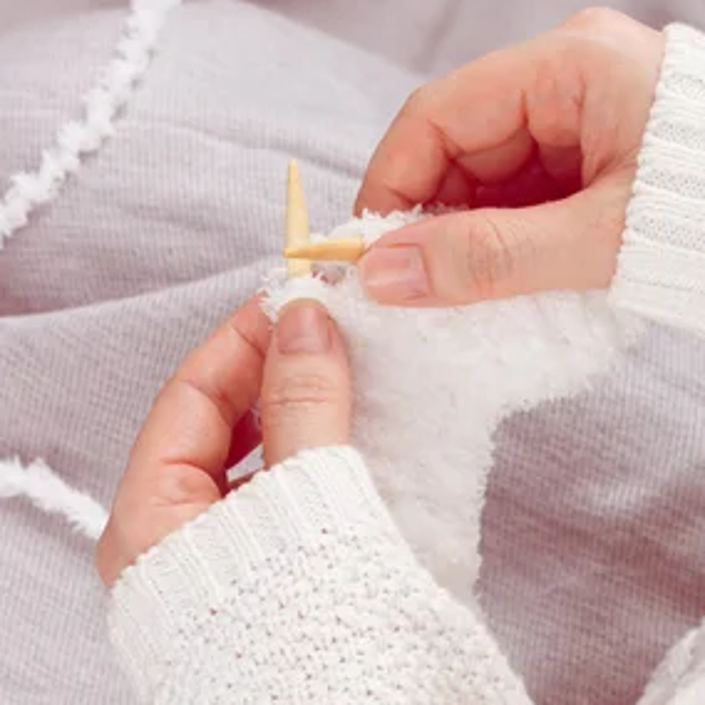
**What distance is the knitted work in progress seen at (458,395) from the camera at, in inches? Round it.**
About 22 inches

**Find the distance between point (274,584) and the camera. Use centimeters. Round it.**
About 52 centimeters

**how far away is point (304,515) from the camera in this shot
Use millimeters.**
About 520 millimeters

